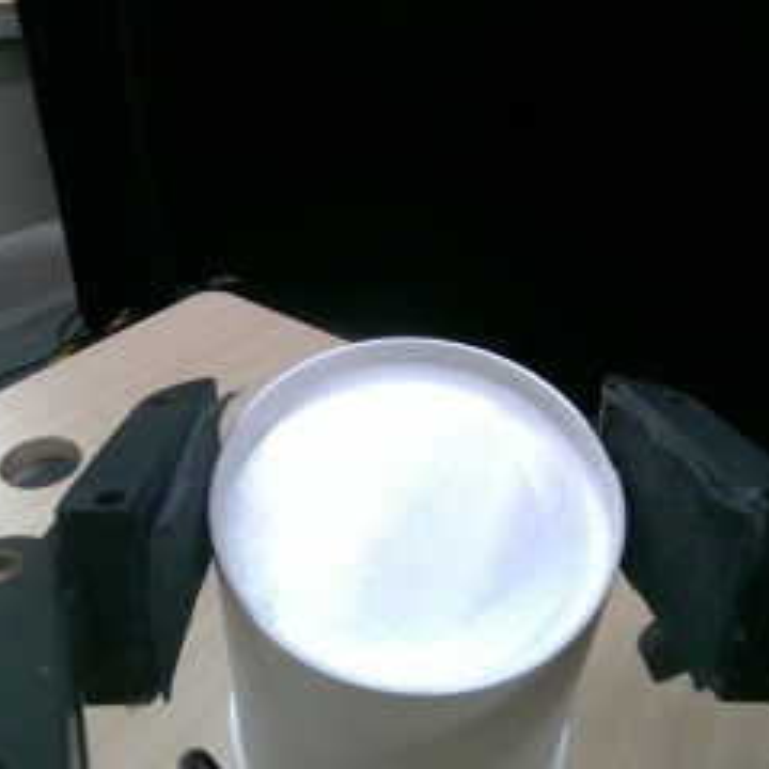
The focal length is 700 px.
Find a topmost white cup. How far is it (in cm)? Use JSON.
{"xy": [418, 530], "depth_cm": 8.6}
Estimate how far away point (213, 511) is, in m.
0.085
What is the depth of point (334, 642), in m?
0.078
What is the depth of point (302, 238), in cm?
125.0
